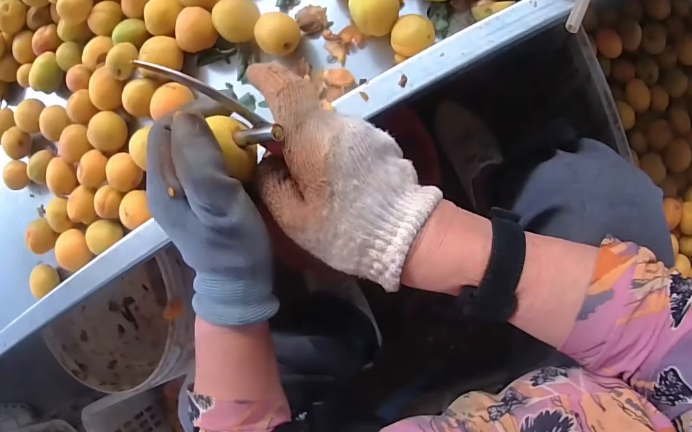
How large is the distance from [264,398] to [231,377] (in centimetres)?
3.0

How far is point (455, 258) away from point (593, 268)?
3.45 inches

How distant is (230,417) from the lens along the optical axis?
0.245 m

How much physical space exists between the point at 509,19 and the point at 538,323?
221mm

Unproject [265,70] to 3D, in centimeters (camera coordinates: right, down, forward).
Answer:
(-4.5, -8.4, 23.4)

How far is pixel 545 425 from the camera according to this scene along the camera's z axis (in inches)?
8.12

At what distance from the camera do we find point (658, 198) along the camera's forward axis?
0.262 metres

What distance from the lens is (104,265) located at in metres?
0.348

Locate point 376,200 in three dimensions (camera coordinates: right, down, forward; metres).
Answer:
(0.016, -0.008, 0.228)

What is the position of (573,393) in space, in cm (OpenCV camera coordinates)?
(14.1, 10.7, 21.9)

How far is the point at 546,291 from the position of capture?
22.3 centimetres

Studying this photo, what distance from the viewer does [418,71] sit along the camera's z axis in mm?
300

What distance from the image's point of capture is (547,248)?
233 mm

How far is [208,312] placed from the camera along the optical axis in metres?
0.248

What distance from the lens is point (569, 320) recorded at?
0.222m
